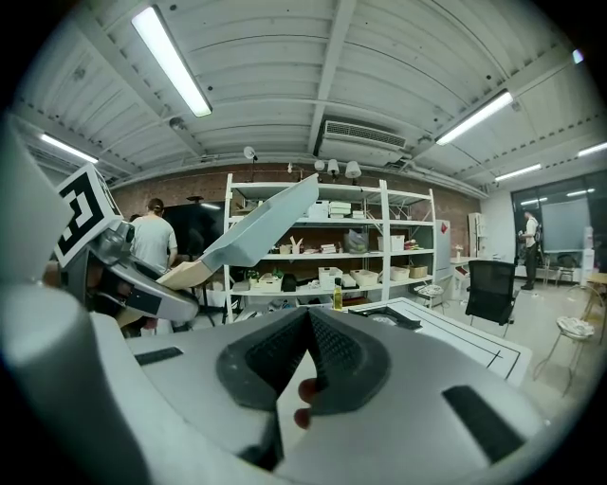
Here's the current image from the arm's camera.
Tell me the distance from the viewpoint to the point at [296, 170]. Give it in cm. approximately 232.4cm
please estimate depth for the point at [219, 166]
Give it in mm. approximately 2242mm
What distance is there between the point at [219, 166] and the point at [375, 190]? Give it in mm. approximately 2666mm
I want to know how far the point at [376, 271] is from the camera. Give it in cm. approximately 232.2cm
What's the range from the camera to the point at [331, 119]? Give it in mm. approximately 1702mm
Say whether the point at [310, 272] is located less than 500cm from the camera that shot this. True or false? true
